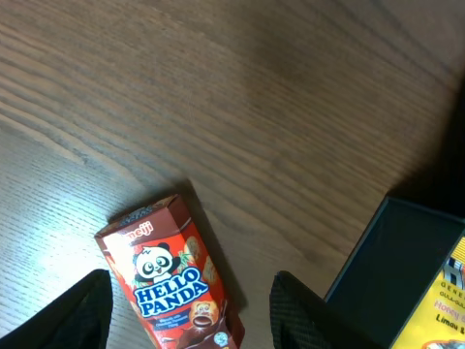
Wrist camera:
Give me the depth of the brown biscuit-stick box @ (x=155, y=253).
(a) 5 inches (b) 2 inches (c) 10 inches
(c) 10 inches
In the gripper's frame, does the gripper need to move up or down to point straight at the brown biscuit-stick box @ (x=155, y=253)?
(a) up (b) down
(b) down
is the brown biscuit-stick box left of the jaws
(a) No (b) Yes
(b) Yes
